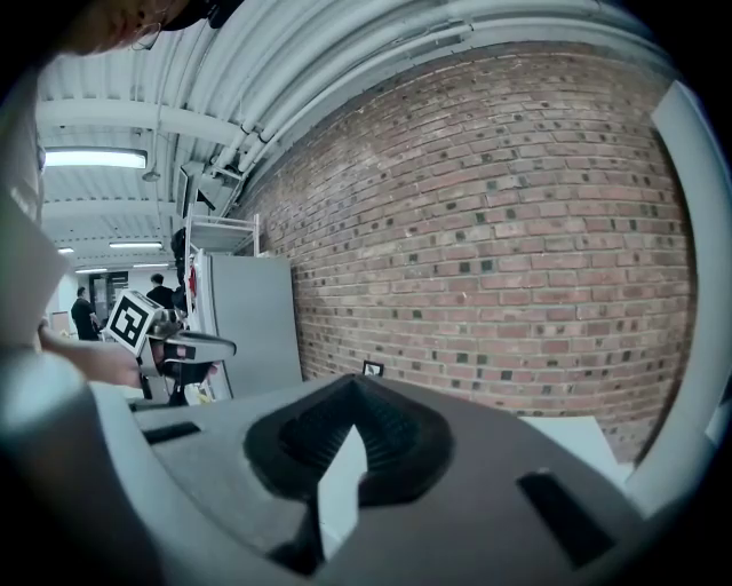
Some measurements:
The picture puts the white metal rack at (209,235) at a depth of 120.4 cm.
